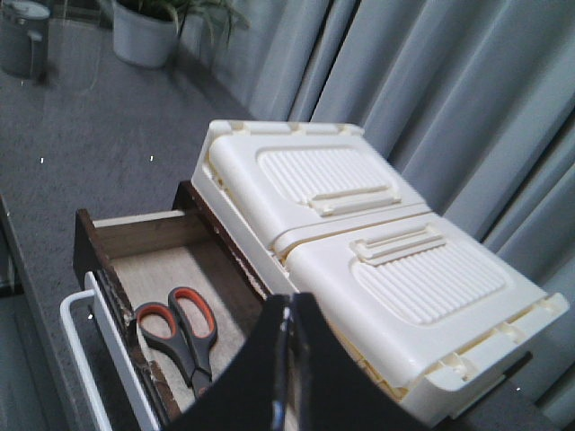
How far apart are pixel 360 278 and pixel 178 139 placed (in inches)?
25.60

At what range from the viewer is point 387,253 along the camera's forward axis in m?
0.40

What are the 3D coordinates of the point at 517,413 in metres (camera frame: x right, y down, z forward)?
(0.304, 0.279, 0.596)

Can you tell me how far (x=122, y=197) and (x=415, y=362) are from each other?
22.19 inches

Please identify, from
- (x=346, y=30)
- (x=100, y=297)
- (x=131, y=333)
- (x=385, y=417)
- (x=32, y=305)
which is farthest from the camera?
(x=346, y=30)

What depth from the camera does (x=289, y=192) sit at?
16.62 inches

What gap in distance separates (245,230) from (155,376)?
0.15 m

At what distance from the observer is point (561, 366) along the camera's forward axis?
2.282 feet

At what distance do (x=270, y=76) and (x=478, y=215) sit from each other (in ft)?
2.11

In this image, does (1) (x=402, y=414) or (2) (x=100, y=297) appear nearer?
(1) (x=402, y=414)

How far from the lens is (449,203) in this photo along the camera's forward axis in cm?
84.9

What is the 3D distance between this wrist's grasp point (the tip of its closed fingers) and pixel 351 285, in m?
0.23

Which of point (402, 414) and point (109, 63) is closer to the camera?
point (402, 414)

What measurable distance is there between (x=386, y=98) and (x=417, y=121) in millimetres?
77

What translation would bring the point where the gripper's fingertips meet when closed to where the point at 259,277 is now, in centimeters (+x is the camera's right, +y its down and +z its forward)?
(-3.0, 3.3, 28.4)

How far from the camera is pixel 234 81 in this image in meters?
1.25

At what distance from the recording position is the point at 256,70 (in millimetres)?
1193

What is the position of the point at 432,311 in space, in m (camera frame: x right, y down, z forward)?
(0.113, 0.084, 0.353)

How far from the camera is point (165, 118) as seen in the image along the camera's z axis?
95.4 centimetres

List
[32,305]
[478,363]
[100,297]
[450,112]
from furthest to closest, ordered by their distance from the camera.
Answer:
[450,112]
[32,305]
[100,297]
[478,363]

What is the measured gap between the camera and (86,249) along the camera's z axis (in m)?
0.40

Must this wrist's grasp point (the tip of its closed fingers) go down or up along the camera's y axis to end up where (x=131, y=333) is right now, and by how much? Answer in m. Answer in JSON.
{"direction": "down", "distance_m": 0.067}

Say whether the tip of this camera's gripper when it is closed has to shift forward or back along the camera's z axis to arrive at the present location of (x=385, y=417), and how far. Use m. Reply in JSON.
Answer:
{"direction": "back", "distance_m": 0.055}

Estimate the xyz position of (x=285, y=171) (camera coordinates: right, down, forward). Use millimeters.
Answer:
(-6, -35, 449)

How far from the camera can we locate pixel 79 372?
32.2 cm

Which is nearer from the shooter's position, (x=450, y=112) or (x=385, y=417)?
(x=385, y=417)

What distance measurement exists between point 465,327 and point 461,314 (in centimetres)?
1.5
